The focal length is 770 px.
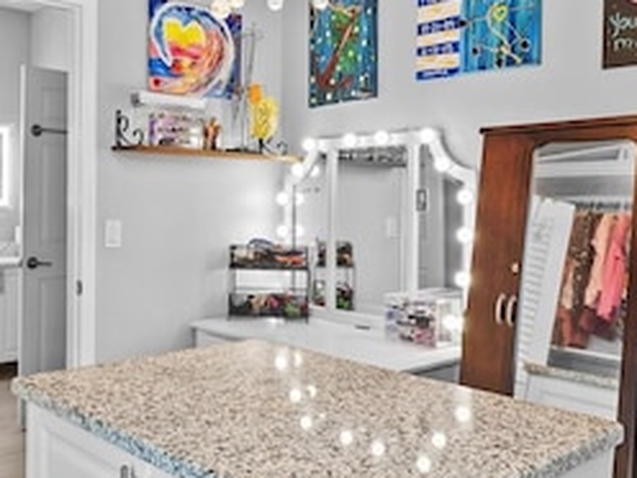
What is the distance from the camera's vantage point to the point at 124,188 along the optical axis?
3.17m

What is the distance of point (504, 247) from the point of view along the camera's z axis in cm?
261

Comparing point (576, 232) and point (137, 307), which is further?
point (137, 307)

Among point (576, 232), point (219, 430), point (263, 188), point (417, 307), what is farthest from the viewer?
point (263, 188)

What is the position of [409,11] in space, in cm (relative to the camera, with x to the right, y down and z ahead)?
(36, -94, 319)

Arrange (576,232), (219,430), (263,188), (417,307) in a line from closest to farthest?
(219,430)
(576,232)
(417,307)
(263,188)

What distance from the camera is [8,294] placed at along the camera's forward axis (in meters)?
5.21

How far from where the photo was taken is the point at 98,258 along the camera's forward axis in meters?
3.08

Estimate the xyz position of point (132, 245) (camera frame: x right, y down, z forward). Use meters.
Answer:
(-0.80, 0.03, 3.20)

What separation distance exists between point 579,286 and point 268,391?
120cm

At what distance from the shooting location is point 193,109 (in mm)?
3429

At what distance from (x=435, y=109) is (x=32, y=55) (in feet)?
12.0

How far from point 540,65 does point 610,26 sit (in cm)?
27

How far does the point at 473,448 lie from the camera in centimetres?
136

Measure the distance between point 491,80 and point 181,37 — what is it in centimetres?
134

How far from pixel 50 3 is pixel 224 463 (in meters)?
2.27

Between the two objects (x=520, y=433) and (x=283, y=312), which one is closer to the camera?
(x=520, y=433)

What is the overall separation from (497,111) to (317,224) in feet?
3.48

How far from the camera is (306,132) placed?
3.69 m

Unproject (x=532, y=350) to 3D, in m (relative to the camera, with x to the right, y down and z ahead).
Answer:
(0.66, 0.34, 2.55)

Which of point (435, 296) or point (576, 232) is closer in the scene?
point (576, 232)

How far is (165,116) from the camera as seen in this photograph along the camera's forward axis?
3.24m

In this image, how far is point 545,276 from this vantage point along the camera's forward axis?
2528 mm
